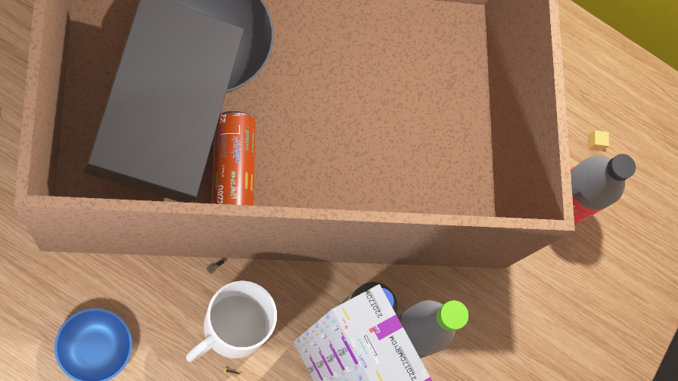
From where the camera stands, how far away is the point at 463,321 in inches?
38.06

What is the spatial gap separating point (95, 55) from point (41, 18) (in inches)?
8.95

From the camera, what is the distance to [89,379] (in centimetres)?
108.6

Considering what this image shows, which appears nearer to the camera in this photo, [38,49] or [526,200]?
[38,49]

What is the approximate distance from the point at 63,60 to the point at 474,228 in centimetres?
55.8

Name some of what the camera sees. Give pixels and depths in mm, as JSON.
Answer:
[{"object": "can", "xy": [234, 159], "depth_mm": 1152}, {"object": "cube", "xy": [598, 140], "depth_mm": 1294}, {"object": "mug", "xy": [237, 321], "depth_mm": 1150}, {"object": "bowl", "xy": [93, 345], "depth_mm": 1110}]

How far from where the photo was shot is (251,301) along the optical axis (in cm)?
116.0

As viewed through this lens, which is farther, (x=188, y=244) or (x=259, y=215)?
(x=188, y=244)

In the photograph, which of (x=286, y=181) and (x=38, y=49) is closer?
(x=38, y=49)

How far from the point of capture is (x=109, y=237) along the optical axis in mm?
1062

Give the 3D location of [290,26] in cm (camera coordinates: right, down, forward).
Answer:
(-6.7, -22.6, 127.4)

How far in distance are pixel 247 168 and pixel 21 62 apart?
0.329 m

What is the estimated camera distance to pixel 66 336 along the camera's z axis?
1099 millimetres

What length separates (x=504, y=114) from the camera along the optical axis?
1238 millimetres

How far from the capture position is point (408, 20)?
51.59 inches

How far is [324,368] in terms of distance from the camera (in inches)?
41.63

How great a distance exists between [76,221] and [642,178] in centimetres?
78.6

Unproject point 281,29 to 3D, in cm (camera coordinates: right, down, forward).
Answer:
(-7.9, -22.1, 127.0)
